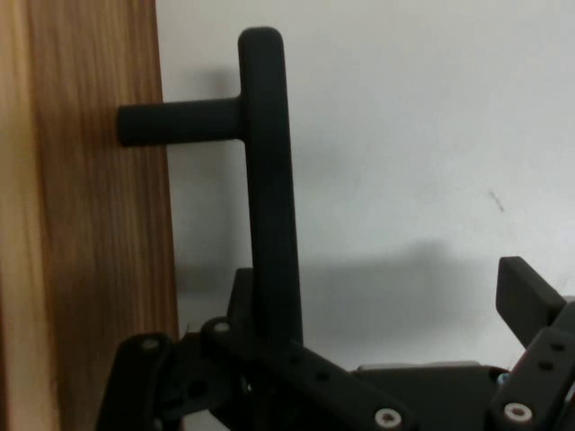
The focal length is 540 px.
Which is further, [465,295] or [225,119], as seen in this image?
[465,295]

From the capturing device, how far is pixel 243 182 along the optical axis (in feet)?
0.78

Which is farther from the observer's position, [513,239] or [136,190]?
[513,239]

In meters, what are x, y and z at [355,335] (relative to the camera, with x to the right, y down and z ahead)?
(0.029, 0.052, 0.233)

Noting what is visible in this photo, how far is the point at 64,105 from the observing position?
0.464 feet

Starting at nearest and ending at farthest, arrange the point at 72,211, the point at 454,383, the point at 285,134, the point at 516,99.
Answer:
the point at 454,383, the point at 72,211, the point at 285,134, the point at 516,99

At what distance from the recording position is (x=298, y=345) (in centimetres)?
12.0

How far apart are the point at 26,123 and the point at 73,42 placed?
36mm

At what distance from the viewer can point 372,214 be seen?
23.2cm

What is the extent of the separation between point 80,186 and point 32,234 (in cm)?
2.7

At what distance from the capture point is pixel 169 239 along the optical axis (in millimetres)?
231

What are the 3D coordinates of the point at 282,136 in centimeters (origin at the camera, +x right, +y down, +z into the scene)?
(-0.2, -2.5, 17.4)

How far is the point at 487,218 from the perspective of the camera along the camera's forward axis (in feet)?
0.75

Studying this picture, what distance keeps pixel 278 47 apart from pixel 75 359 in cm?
11.0

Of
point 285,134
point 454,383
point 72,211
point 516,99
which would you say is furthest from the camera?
point 516,99

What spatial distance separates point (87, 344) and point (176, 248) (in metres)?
0.09

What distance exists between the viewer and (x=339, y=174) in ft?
0.76

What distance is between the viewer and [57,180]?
0.14m

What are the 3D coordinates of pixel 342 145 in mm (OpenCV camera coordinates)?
(23, -30, 232)

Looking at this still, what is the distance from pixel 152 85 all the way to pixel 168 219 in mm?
55

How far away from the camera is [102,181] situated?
16.3 centimetres

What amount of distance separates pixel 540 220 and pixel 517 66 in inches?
2.52

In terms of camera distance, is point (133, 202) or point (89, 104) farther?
point (133, 202)
